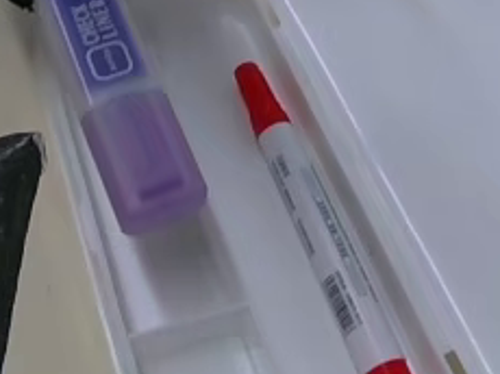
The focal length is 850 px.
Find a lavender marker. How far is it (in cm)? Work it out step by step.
Position in the image: (140, 146)
Edge pixels: (62, 83), (140, 50)
Span in the image = sqrt((140 - 62)**2 + (83 - 50)**2) = 85 px
Real span ~ 2.7 cm
Depth = focal length * real span / span in the image = 850 * 2.7 / 85 = 27.0 cm
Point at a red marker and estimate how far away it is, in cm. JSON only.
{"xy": [327, 242], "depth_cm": 27.9}
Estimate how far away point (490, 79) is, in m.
0.291
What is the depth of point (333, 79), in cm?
32.1
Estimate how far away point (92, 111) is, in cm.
26.2
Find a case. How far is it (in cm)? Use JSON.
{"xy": [457, 96], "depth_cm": 29.5}
